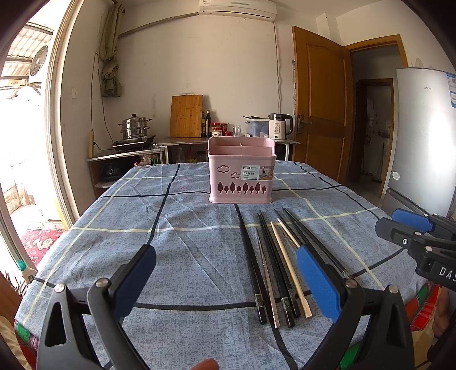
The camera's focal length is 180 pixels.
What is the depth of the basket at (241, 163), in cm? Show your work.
Physical size ≈ 13.7 cm
Edge pixels: (209, 169), (273, 170)
Size in pixels = sqrt((273 - 209)^2 + (170 - 169)^2) = 64 px
Depth = focal length * physical size / size in pixels = 180 * 13.7 / 64 = 38.5 cm
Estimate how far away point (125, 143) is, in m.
1.215
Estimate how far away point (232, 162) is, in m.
0.360
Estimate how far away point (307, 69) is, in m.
1.185
